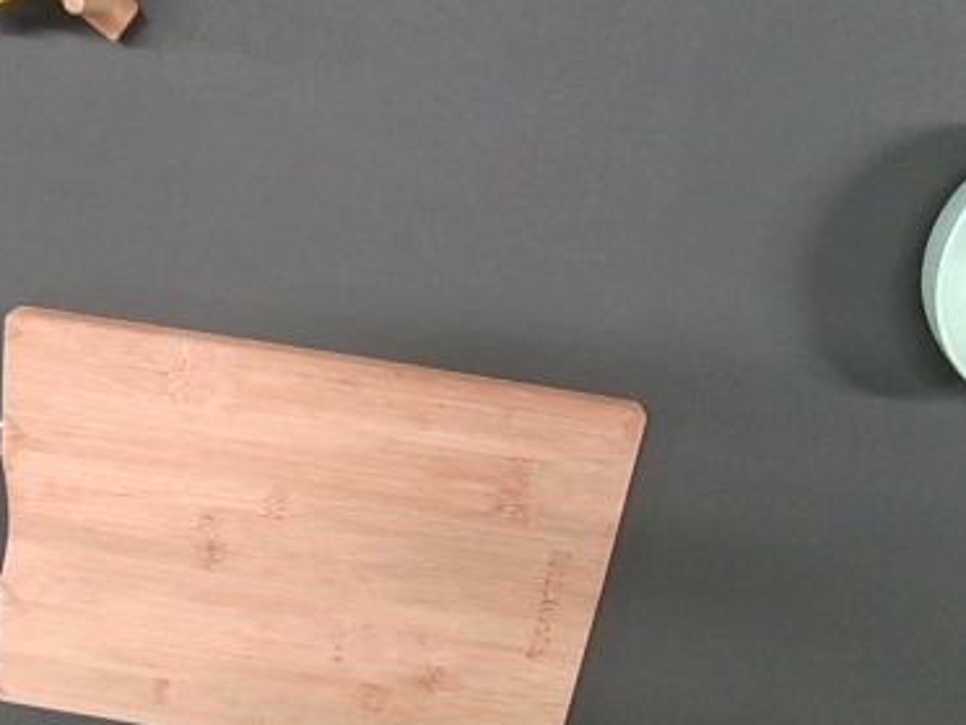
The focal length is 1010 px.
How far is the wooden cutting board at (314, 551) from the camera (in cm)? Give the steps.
Physical size ≈ 32.3 cm
Endpoints: (10, 504), (597, 595)
Apparent size = √((597 - 10)² + (595 - 504)²) = 594 px
Distance = focal length × physical size / apparent size = 1010 × 32.3 / 594 = 54.9 cm
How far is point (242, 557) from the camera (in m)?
0.549
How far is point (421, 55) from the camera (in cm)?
47.0
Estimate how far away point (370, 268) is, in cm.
50.5
